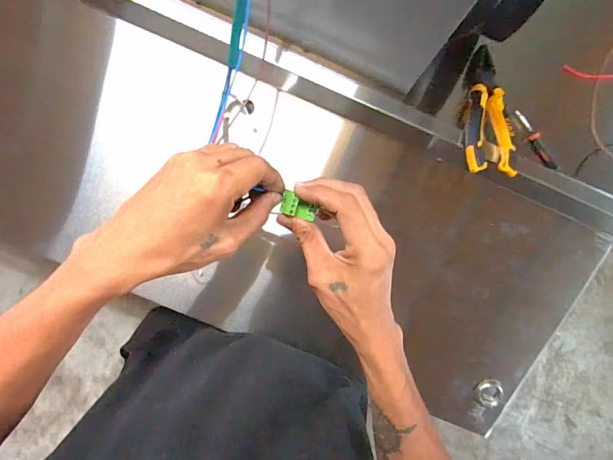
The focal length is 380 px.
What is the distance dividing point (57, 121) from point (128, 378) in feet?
5.319

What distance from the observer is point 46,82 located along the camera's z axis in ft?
5.095

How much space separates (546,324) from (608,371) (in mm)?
1307

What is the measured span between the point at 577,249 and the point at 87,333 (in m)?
1.403

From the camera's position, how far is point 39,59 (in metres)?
1.546

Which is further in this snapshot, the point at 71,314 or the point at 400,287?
the point at 400,287

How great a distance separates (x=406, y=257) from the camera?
0.568m

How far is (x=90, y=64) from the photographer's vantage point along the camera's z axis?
5.443 ft

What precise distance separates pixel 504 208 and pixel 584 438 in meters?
1.424

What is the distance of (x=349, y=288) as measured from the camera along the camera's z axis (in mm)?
313

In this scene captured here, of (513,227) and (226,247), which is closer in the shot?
(226,247)

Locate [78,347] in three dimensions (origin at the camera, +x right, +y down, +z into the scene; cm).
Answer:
(-76.8, 39.4, 128.3)

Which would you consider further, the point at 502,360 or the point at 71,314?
the point at 502,360

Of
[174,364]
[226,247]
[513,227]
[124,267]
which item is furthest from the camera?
[513,227]

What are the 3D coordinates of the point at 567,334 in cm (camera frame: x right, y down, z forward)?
(98.5, 39.6, 144.5)

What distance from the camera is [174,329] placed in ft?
1.946

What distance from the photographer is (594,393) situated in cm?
143.9

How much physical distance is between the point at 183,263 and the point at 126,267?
0.119 ft

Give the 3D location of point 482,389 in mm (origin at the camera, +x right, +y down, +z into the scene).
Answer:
(254, 231, 552)

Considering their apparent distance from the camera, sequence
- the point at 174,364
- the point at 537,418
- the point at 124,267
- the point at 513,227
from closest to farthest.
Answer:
the point at 124,267, the point at 174,364, the point at 513,227, the point at 537,418

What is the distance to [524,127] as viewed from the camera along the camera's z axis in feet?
1.494

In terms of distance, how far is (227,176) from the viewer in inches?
10.07

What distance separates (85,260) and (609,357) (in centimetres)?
182.5
